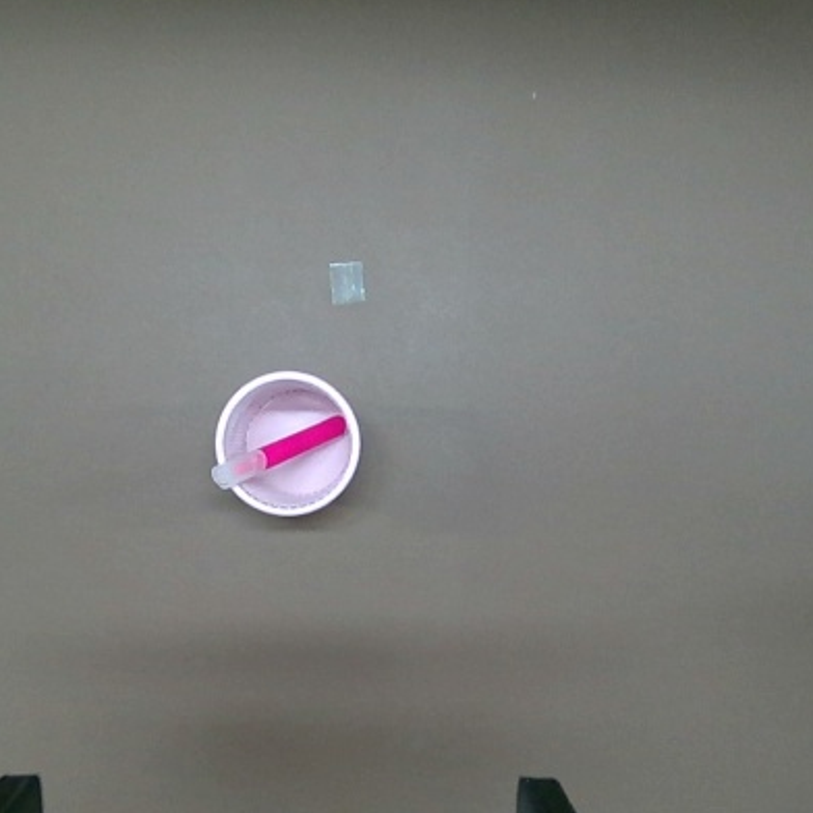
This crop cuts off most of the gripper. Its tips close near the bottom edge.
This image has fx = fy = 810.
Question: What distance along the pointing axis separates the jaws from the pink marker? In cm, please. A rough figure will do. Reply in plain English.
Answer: Around 34 cm to go.

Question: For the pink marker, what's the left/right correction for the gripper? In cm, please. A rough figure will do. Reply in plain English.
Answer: For the pink marker: 5 cm left.

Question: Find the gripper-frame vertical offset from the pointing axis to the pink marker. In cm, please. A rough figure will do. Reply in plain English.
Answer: Just 5 cm up.

